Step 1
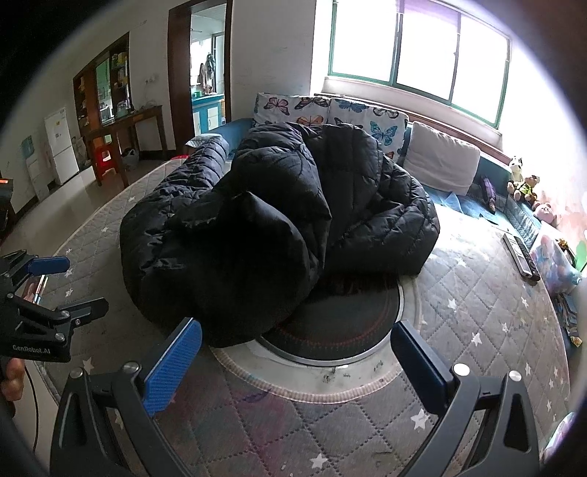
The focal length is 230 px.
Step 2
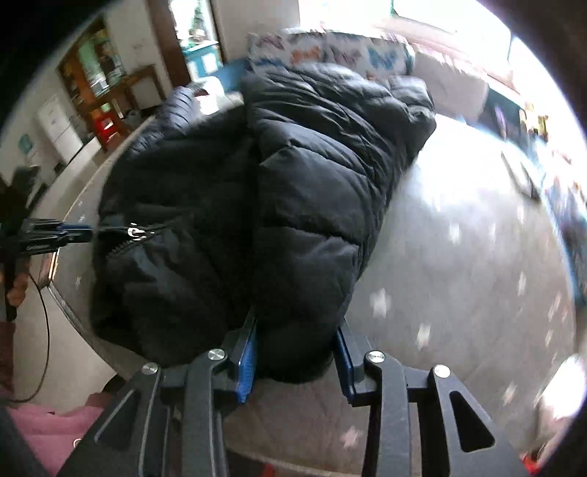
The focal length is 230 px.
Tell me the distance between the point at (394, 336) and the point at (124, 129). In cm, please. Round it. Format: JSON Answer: {"result_cm": 322}
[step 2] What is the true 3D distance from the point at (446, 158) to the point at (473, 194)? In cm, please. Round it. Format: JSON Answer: {"result_cm": 9}
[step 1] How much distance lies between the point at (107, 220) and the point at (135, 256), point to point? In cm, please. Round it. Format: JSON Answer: {"result_cm": 36}
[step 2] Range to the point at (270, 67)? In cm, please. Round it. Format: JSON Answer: {"result_cm": 136}
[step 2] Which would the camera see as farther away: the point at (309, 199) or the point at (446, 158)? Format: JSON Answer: {"result": "point at (446, 158)"}
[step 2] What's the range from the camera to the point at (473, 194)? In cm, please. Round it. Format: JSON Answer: {"result_cm": 28}
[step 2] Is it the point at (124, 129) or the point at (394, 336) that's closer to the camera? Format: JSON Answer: {"result": "point at (394, 336)"}
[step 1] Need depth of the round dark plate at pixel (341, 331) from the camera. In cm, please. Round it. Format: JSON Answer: {"result_cm": 25}
